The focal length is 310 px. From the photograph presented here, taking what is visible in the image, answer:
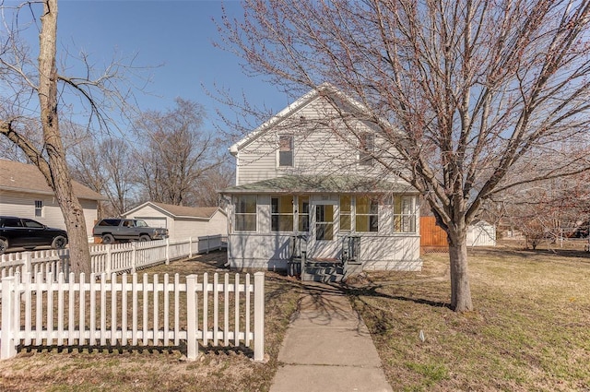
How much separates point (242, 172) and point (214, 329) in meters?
8.29

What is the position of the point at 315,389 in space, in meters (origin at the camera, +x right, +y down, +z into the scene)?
(0.21, 2.00, 3.16)

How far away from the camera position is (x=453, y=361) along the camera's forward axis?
12.7 ft

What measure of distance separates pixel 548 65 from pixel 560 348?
13.1 feet

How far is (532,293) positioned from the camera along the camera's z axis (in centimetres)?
738

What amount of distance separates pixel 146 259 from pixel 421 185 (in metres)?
9.28

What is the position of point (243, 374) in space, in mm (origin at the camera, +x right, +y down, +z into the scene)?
(-582, 2033, 3477)

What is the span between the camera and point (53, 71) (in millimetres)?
6641

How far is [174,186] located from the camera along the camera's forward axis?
35.1 meters

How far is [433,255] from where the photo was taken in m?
15.5

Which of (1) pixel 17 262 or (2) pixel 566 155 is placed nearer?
(2) pixel 566 155

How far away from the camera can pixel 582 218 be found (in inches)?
184

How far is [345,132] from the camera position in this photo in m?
5.82

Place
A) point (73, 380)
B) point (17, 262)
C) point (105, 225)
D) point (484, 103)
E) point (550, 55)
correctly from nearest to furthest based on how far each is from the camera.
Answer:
point (73, 380) < point (550, 55) < point (484, 103) < point (17, 262) < point (105, 225)

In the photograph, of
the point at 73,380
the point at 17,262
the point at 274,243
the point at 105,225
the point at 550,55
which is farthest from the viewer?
the point at 105,225

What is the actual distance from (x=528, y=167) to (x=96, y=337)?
6.83 m

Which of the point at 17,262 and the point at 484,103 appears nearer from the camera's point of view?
the point at 484,103

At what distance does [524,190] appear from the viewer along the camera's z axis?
5223mm

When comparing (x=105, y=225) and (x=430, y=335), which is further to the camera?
(x=105, y=225)

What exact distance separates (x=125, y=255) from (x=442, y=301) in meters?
8.93

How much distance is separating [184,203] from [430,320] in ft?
139

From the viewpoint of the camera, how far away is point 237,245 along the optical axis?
10703 mm

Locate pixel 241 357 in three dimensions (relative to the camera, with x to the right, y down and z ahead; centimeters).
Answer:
(-68, 205, 388)
